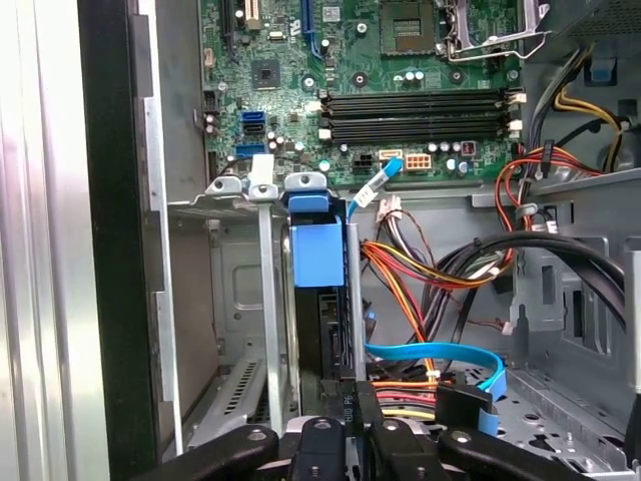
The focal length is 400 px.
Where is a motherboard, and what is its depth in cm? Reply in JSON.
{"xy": [337, 87], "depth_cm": 30.3}
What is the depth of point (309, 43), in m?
0.302
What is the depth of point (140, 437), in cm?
15.2
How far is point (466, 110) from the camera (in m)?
0.300
